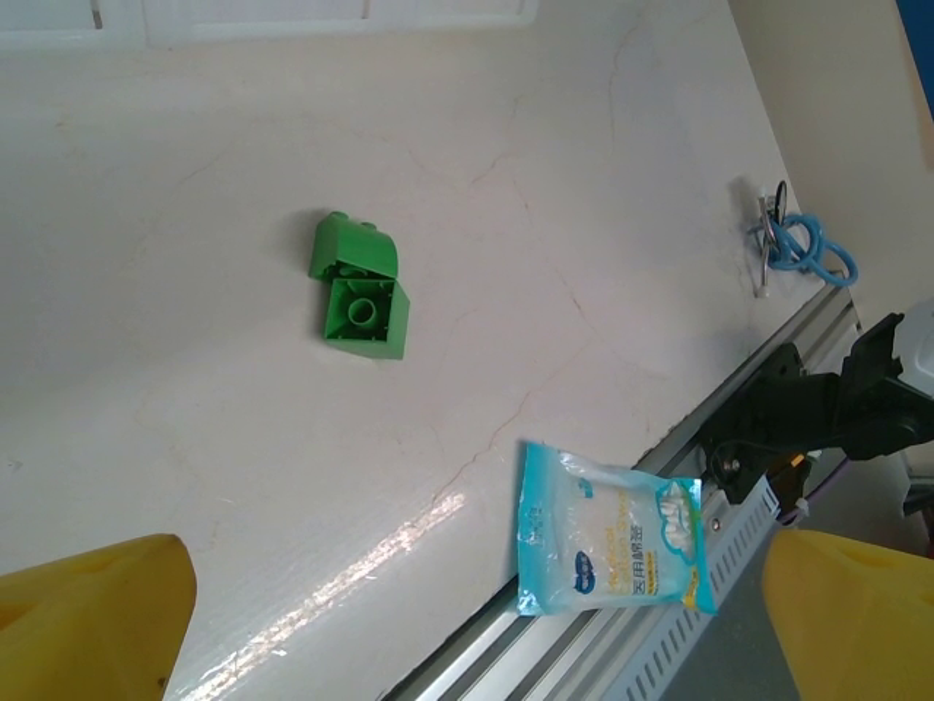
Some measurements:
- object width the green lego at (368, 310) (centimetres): 3.7
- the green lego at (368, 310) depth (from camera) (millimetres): 269
